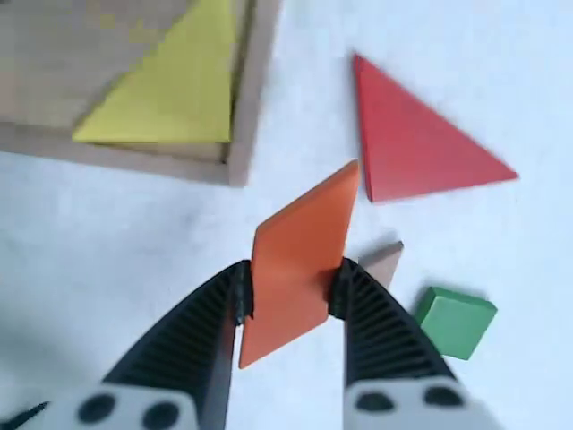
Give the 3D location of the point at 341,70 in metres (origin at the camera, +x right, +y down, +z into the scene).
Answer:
(0.020, -0.063, 0.176)

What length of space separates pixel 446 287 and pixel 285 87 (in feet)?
0.428

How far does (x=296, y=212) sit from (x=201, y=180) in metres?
0.089

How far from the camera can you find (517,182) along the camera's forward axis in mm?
195

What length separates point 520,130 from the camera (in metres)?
0.186

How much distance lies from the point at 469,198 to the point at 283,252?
118mm

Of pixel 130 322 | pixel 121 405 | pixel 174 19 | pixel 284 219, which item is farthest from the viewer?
pixel 130 322

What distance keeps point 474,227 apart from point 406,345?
13.0 centimetres

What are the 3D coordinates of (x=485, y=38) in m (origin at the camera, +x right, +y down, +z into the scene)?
(0.081, -0.075, 0.173)

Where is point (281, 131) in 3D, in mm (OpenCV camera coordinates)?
(-7, -38, 184)

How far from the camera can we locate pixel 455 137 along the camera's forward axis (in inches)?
7.06

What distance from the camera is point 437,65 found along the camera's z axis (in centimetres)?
17.6

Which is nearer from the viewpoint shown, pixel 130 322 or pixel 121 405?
pixel 121 405

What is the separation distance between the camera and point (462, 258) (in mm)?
207

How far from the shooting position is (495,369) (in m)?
0.232

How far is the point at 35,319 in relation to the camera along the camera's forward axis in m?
0.212

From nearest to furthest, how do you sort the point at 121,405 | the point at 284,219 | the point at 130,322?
the point at 121,405, the point at 284,219, the point at 130,322

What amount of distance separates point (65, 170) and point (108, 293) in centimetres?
6.5

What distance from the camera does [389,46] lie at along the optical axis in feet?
0.568

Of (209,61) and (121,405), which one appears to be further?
(209,61)

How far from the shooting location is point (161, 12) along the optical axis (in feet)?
0.545

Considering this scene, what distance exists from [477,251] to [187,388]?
0.171 m
